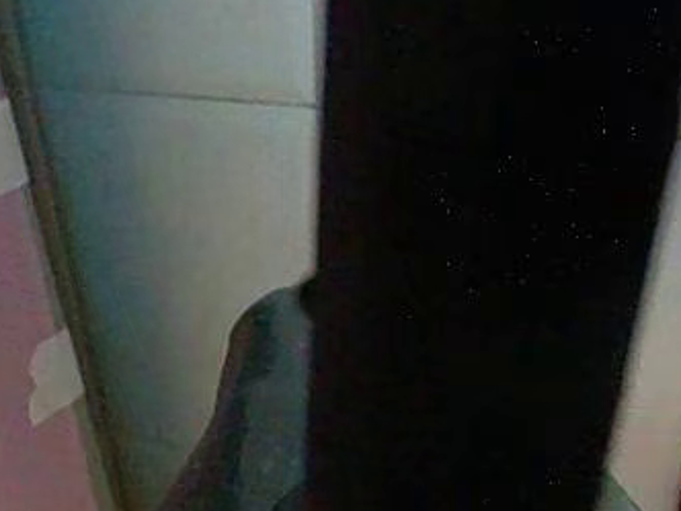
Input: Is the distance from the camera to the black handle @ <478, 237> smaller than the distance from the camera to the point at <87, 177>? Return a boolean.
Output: True
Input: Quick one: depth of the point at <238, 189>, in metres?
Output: Around 0.450 metres.
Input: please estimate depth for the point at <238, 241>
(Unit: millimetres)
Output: Around 464 millimetres.
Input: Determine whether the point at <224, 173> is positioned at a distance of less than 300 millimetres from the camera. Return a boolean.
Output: False
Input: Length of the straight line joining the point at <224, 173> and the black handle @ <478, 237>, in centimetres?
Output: Around 40.3 centimetres.
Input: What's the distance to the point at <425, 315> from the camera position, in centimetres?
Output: Around 5.7 centimetres.
